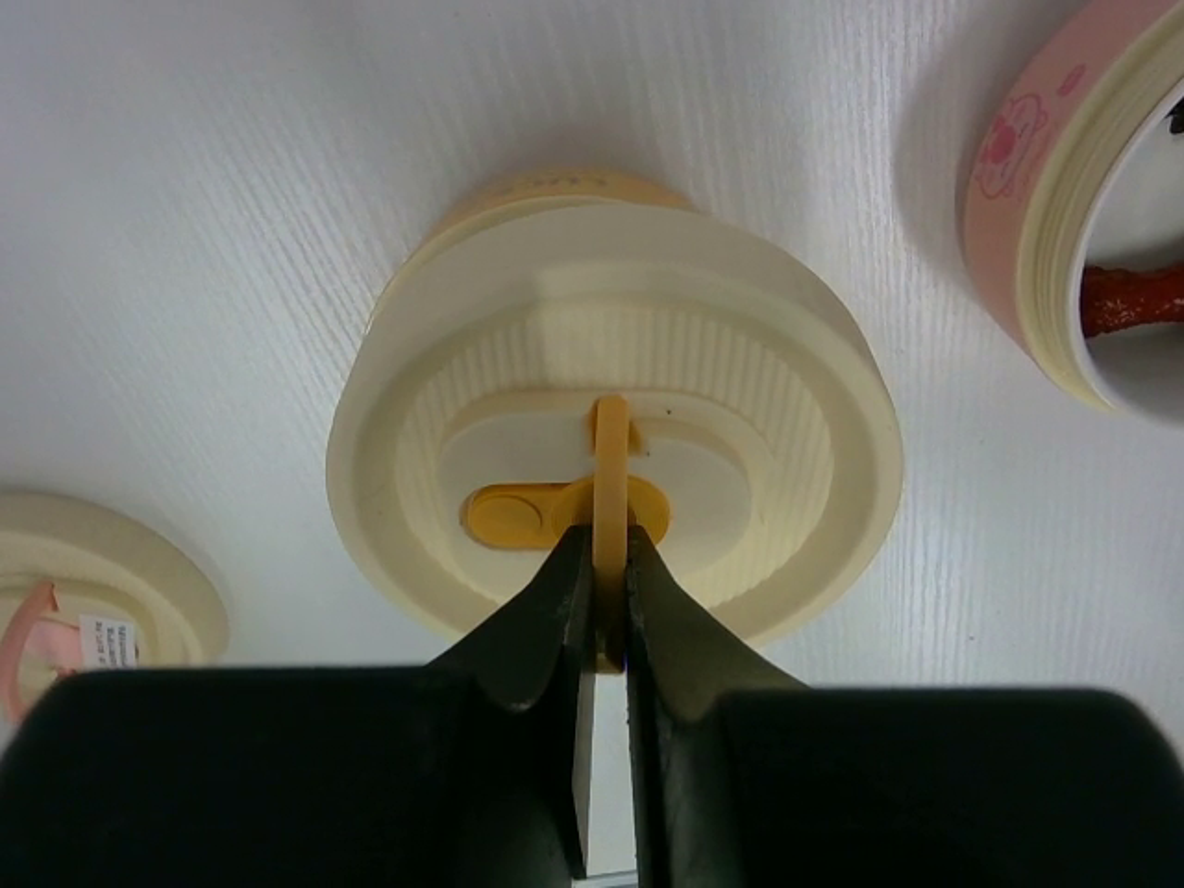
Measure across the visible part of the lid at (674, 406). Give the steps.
Actual size ≈ 10.3 cm
Endpoints: (338, 400), (893, 410)
Apparent size = √((893 − 338)² + (410 − 400)²) = 555 px
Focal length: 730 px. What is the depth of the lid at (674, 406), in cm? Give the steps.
Distance = focal length × actual size / apparent size = 730 × 10.3 / 555 = 13.5 cm
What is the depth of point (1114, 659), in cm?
31.6
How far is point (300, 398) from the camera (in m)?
0.24
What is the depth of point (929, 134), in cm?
19.4
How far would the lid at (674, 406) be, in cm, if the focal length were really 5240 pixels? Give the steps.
Distance = focal length × actual size / apparent size = 5240 × 10.3 / 555 = 97.2 cm
